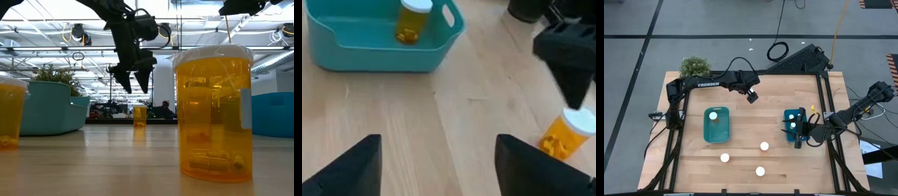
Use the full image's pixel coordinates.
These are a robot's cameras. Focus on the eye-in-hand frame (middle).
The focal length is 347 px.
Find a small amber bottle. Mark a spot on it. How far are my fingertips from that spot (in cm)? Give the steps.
Where the fingertips would meet: at (438, 146), depth ≈ 10.9 cm
Small amber bottle: at (568, 131), depth ≈ 38.9 cm
Forward = object depth - fingertip depth = 38.9 - 10.9 = 28.0 cm
Right of the fingertips ≈ 17.4 cm
Down from the fingertips ≈ 3.1 cm
Straight-line distance = √(forward² + right² + down²) = √(28.0² + 17.4² + 3.1²) = 33.1 cm
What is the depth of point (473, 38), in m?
0.580
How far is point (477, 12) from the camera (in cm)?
65.1
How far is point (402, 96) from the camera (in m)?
0.441
